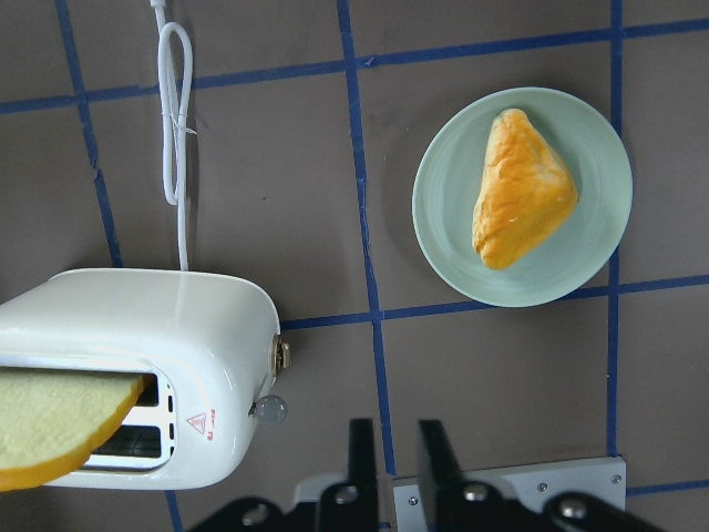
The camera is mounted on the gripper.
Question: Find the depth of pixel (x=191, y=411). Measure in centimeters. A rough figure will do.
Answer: 36cm.

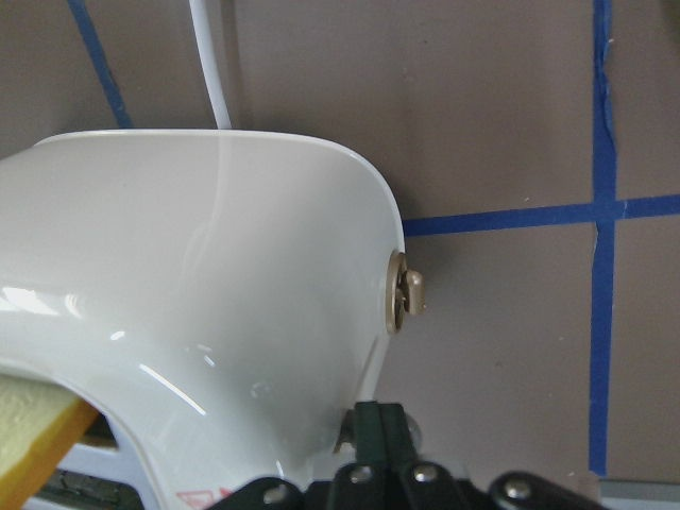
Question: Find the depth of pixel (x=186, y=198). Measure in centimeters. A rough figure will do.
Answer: 18cm.

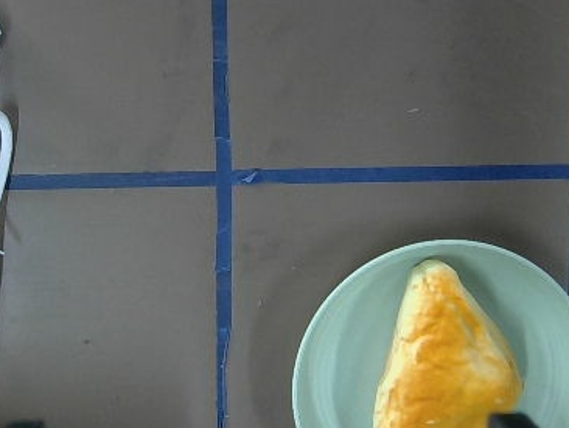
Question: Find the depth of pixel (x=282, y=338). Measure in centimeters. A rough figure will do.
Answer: 49cm.

